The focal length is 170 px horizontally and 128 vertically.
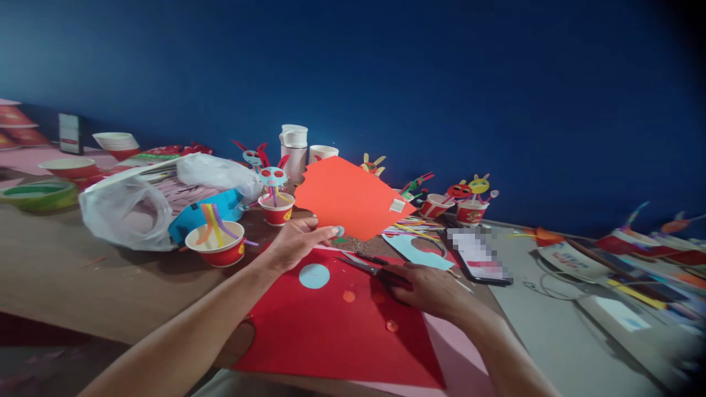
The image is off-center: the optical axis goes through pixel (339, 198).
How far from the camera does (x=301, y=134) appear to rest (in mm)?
411

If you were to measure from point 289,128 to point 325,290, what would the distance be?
0.432m

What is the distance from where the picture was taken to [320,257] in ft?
1.123

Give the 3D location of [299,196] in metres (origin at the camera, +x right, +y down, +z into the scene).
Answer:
(-0.062, -0.004, 0.271)

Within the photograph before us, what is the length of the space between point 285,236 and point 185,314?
14.0 centimetres

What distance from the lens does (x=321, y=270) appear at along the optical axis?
317 mm

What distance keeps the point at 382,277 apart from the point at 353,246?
99mm

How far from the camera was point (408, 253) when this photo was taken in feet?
1.253

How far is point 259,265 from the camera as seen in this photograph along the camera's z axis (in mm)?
201

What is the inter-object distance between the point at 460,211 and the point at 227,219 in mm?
601

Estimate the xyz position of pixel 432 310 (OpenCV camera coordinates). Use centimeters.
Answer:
(12.2, 19.4, 22.3)

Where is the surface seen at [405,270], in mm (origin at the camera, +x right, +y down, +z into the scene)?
(107, 152, 275)

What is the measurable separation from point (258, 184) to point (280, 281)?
0.266 metres

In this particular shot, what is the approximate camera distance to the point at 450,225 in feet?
1.670

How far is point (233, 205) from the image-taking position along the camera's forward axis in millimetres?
378

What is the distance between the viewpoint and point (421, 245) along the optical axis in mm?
410

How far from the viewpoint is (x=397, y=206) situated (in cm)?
26.0
